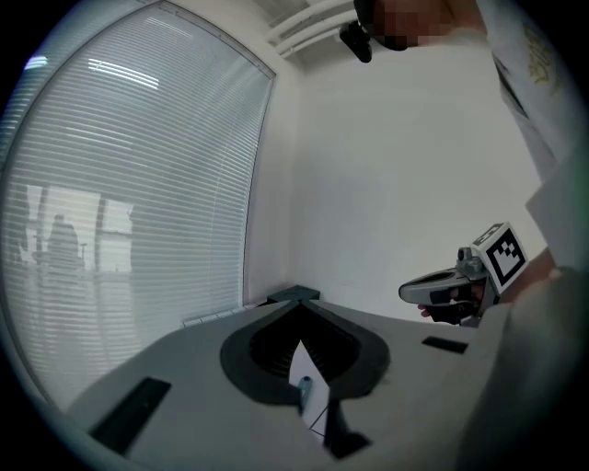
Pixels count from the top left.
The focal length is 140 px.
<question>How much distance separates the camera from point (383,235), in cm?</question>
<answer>55.4 centimetres</answer>
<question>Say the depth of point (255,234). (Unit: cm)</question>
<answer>66.7 centimetres</answer>
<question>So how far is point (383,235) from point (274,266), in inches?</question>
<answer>22.6 inches</answer>
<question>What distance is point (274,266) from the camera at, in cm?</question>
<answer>76.3 centimetres</answer>
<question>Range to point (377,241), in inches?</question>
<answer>22.3 inches</answer>
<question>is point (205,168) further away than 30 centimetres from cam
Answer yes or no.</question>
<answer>yes</answer>
